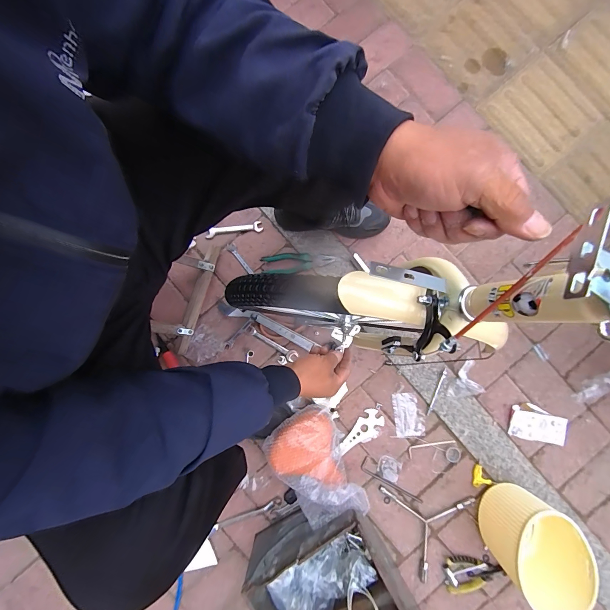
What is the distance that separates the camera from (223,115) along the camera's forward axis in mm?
261

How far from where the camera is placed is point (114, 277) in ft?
0.891

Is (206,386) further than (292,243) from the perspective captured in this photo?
No

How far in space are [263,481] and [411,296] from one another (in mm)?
663

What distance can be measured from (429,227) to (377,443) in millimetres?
690

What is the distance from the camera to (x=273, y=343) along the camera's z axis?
0.820 metres

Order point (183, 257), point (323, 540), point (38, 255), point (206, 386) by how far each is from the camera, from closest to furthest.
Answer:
point (38, 255)
point (206, 386)
point (323, 540)
point (183, 257)

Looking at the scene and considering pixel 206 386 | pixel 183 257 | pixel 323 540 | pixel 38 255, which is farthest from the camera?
pixel 183 257

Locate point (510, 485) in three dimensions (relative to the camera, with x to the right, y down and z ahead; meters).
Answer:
(0.488, 0.428, 0.757)

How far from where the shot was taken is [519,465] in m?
0.788

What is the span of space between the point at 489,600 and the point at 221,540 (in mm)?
669

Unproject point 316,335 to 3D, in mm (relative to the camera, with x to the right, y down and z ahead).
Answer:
(30, 78, 821)

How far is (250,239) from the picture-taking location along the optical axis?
0.830 meters

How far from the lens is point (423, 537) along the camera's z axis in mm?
794

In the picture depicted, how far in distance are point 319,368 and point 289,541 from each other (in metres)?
0.464

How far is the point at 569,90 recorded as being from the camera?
2.603 ft

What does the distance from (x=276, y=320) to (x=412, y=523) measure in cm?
61.2

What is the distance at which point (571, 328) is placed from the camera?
785 mm

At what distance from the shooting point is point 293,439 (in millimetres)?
717

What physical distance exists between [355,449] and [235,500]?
0.330m

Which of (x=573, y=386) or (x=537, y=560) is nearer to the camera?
(x=537, y=560)

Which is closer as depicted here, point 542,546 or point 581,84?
point 542,546

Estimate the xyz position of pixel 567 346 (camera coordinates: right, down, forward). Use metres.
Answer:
(0.647, 0.103, 0.785)
